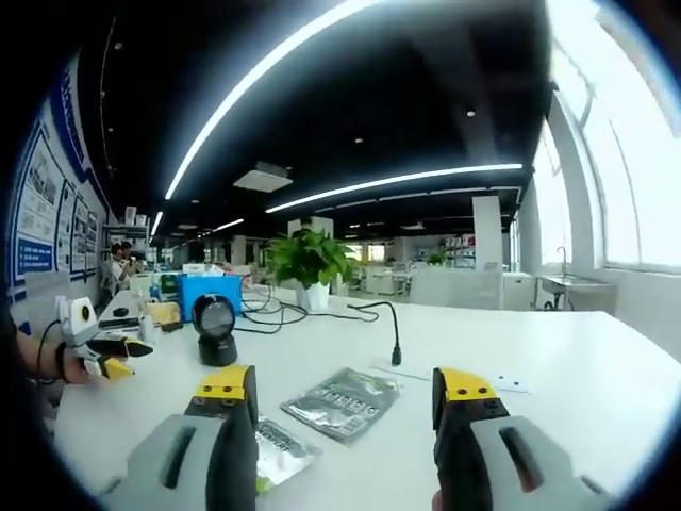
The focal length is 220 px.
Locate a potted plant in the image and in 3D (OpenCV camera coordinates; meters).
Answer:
[308,261], at (-0.167, -0.007, 0.821)

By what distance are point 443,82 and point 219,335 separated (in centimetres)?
264.9

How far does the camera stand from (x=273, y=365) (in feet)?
1.251

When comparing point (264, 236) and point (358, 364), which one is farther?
point (264, 236)

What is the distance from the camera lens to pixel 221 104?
1.605 m

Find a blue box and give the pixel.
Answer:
(196, 294)

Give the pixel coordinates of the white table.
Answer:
(553, 374)

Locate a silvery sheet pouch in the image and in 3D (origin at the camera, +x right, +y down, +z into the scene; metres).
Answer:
(341,400), at (-0.018, 0.195, 0.278)

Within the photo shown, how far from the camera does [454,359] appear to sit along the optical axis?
39.4cm

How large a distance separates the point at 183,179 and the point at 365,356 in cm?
498.9

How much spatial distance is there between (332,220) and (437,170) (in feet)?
9.714

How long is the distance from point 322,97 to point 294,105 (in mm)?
366

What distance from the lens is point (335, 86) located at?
72.40 inches

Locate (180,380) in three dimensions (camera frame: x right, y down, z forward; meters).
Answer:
(-0.292, 0.198, 0.258)

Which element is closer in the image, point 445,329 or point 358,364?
point 358,364

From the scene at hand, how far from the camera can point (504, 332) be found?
0.494 meters

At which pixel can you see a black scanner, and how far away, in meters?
(217, 331), 0.349 meters

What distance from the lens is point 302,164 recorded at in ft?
11.774

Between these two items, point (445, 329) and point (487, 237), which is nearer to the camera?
point (445, 329)

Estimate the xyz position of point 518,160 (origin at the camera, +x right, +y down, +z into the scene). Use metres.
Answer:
(2.805, -1.749, 2.773)

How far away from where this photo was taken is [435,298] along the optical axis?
3.274 ft

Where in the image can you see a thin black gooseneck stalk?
(395,332)

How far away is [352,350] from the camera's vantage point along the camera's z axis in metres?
0.476
